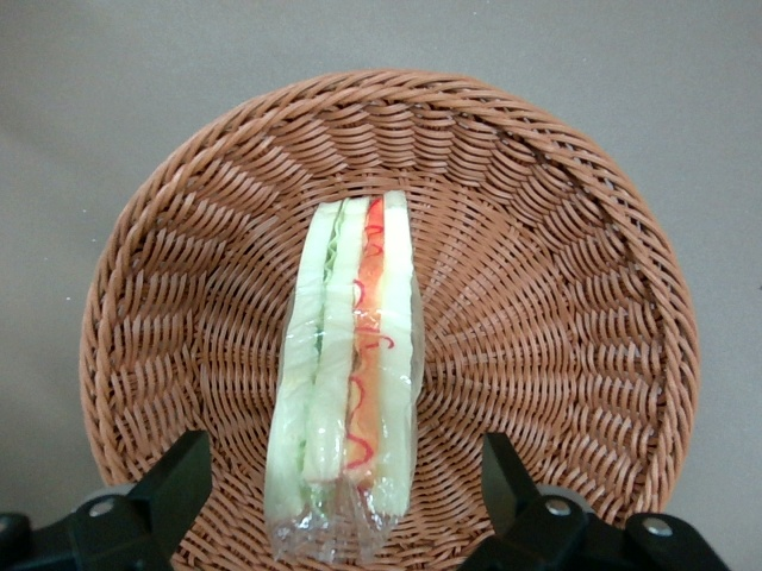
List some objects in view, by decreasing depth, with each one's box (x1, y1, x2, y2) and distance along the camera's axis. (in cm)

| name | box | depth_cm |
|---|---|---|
| brown wicker basket | [81, 70, 699, 570] | 25.3 |
| wrapped sandwich | [264, 192, 423, 561] | 14.8 |

